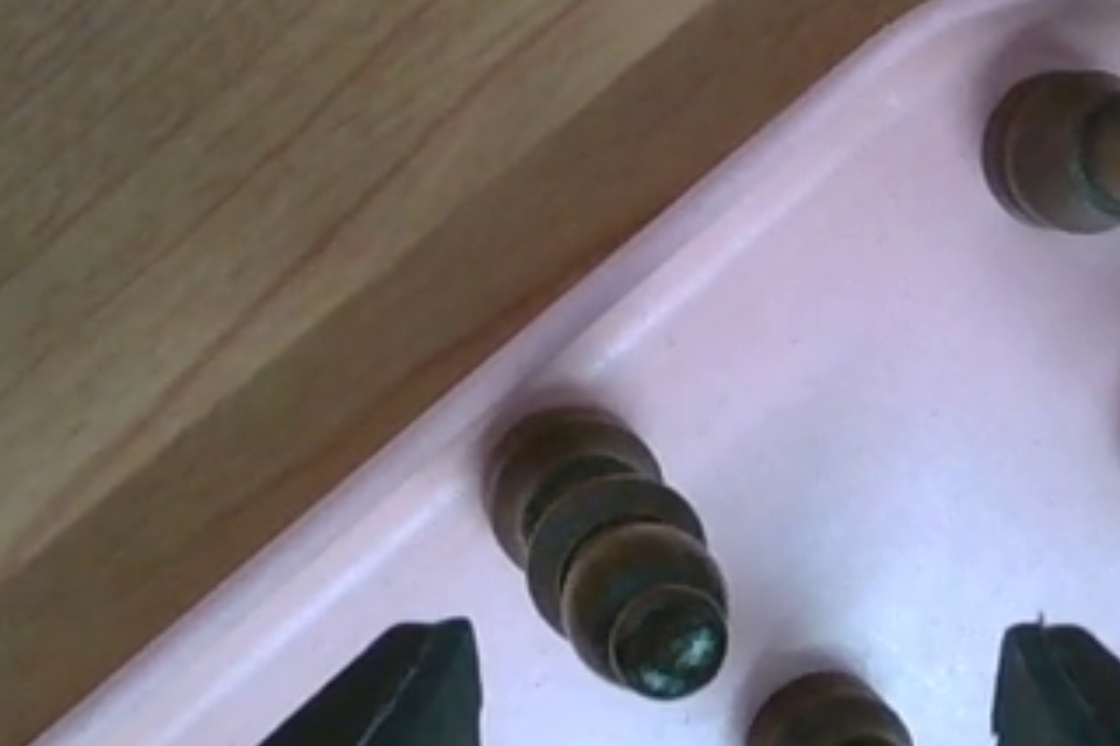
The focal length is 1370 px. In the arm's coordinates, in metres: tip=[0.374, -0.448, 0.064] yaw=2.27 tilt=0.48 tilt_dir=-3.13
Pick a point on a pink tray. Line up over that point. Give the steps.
Pink tray: pixel (890, 383)
Where the gripper would land: (720, 678)
Error right in the image ≈ 0.032 m
Error up in the image ≈ 0.013 m
Image right, in the arm's axes = (cos(yaw), sin(yaw)) = (cos(2.27), sin(2.27)) = (-0.644, 0.765)
Image up, in the arm's axes = (-sin(yaw), cos(yaw)) = (-0.765, -0.644)
Move = error right · image right + error up · image up = 0.032 · (-0.644, 0.765) + 0.013 · (-0.765, -0.644) = (-0.031, 0.016) m
Goal = tip + move = (0.374, -0.448) + (-0.031, 0.016) = (0.343, -0.432) m
Distance to move = √((-0.031)² + 0.016²) = 0.035 m
Lined up to begin with (within 0.02 m)? 0.035 ≥ 0.02, so no
